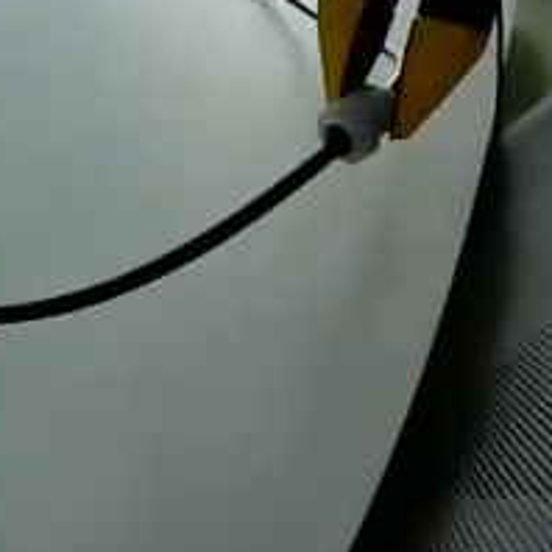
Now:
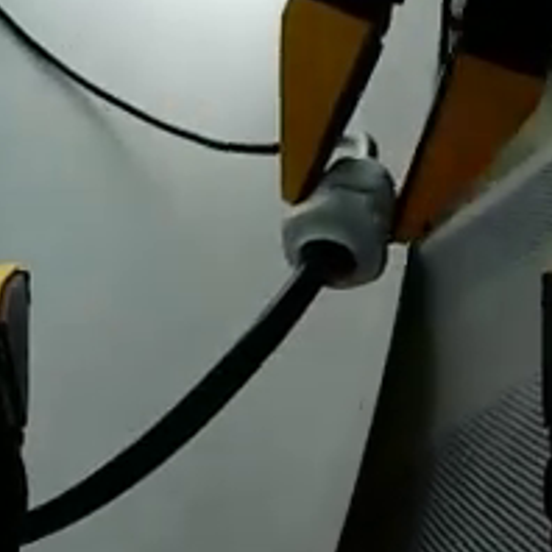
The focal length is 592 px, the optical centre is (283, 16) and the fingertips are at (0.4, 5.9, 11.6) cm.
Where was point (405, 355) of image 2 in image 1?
[484, 238]
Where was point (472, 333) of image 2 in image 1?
[550, 221]
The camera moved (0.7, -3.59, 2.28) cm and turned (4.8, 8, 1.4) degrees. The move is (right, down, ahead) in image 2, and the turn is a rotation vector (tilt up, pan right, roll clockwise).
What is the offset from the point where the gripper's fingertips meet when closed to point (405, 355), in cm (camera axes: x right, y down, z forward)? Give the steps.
Same point in image 1: (484, 238)
Lens distortion: too large to triangulate
Depth by eye ≈ 28.1 cm
Right of the camera ≈ 6.7 cm
Down from the camera ≈ 18.6 cm
From the fingertips = (right, down, depth) - fingertips = (6.7, 18.6, 28.1) - (0.4, 5.9, 11.6) = (6.3, 12.7, 16.5) cm
Between the fingers? no
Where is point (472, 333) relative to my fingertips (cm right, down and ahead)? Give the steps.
Same point in image 1: (550, 221)
Lens distortion: too large to triangulate
Depth by eye ≈ 26.6 cm
Right of the camera ≈ 9.9 cm
Down from the camera ≈ 16.5 cm
From the fingertips = (right, down, depth) - fingertips = (9.9, 16.5, 26.6) - (0.4, 5.9, 11.6) = (9.5, 10.6, 15.0) cm
Between the fingers? no
